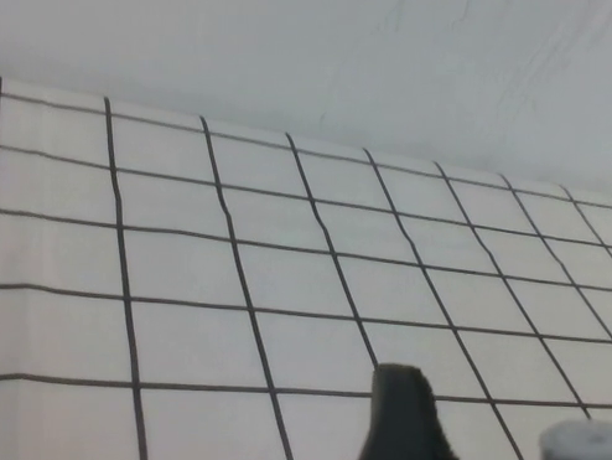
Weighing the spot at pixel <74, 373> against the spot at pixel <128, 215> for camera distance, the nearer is the spot at pixel <74, 373>.
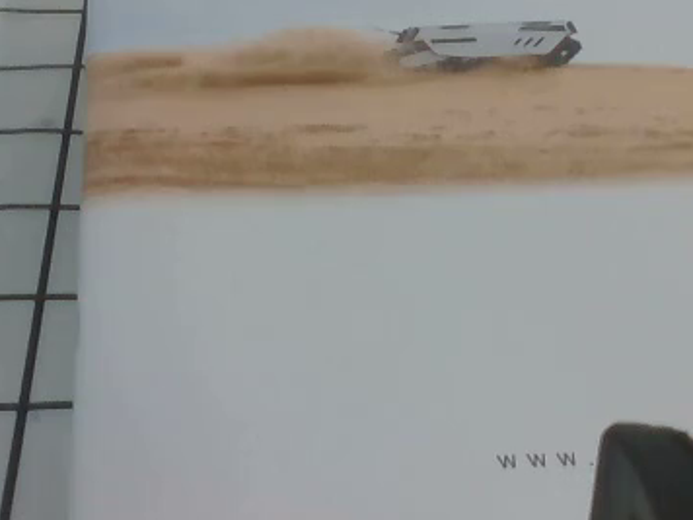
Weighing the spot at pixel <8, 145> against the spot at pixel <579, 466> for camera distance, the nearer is the spot at pixel <579, 466>.
